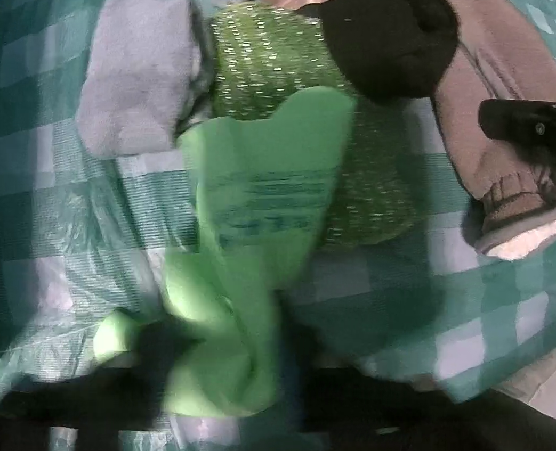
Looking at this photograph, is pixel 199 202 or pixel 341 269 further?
pixel 341 269

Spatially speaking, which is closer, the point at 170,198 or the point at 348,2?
the point at 348,2

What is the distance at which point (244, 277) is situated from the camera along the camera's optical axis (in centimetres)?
9.7

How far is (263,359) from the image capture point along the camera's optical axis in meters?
0.10

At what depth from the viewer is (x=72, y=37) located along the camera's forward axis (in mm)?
116

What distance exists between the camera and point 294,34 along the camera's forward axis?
0.12 meters

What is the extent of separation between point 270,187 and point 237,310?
0.04 metres

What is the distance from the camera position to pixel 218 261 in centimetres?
9.8

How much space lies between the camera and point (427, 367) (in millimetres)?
142

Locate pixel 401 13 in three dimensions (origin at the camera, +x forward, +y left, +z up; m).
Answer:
(0.087, -0.045, 0.069)

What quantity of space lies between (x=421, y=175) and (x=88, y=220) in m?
0.15

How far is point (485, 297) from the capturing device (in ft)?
0.50

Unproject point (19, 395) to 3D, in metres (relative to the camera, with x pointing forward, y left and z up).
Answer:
(0.054, 0.061, -0.044)

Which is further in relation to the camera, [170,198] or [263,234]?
[170,198]

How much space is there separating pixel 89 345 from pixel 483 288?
19.5 centimetres

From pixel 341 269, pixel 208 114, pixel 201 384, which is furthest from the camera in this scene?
pixel 341 269

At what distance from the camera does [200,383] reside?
94 mm

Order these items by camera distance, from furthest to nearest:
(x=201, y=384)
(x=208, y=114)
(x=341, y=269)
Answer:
(x=341, y=269), (x=208, y=114), (x=201, y=384)

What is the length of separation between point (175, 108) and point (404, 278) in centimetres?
11.8

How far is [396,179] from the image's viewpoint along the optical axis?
0.13 metres

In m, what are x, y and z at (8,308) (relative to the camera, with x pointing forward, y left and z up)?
(0.106, 0.117, -0.040)

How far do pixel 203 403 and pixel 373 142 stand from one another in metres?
0.12

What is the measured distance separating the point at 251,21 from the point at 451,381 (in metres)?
0.20
